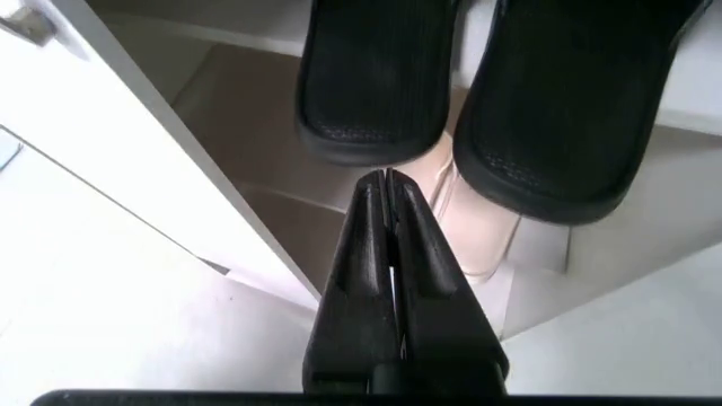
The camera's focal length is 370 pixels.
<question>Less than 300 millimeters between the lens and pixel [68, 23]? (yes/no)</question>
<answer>yes</answer>
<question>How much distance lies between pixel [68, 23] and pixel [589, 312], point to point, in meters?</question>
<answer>0.331</answer>
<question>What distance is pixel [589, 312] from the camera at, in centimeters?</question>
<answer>25.2</answer>
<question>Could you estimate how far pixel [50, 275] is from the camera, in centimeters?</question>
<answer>91.7</answer>
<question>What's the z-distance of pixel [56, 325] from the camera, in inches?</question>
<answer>33.7</answer>
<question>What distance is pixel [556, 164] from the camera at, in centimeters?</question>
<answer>15.0</answer>
